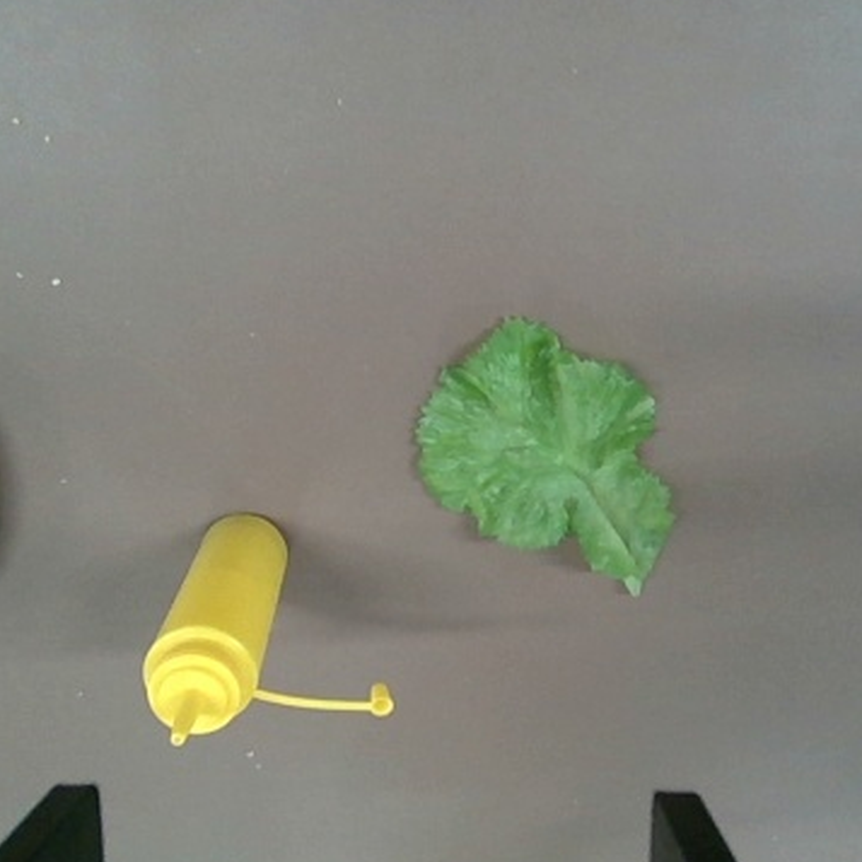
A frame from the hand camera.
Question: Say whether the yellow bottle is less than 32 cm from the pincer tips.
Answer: yep

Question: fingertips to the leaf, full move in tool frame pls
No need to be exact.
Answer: right: 6 cm, up: 4 cm and forward: 33 cm

